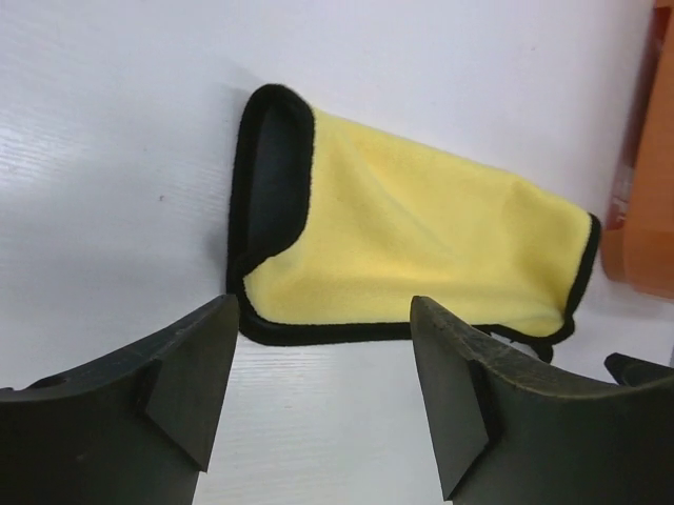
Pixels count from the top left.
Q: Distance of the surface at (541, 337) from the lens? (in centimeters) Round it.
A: 35 cm.
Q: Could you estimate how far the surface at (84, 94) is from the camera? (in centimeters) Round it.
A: 17 cm.
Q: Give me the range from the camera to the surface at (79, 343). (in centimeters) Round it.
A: 18 cm.
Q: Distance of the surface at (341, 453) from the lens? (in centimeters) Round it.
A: 27 cm.
